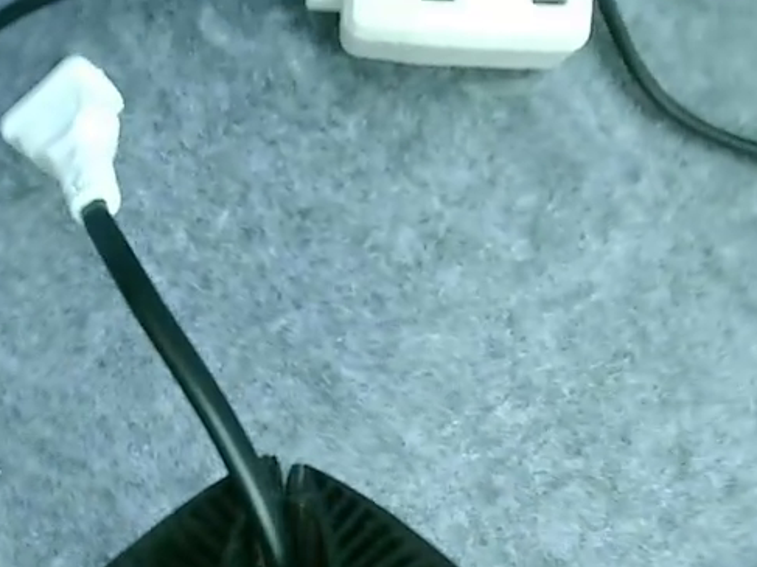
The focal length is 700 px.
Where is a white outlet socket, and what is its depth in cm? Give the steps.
Location: (465, 11)
Edge pixels: (339, 24), (591, 24)
Size in pixels = 591 - 339 = 252 px
True size ≈ 5.0 cm
Depth = focal length × true size / size in pixels = 700 × 5.0 / 252 = 13.9 cm
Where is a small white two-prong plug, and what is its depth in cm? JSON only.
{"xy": [64, 128], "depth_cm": 13.4}
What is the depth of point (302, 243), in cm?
17.1
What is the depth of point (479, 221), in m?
0.170
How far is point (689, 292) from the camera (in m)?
0.177
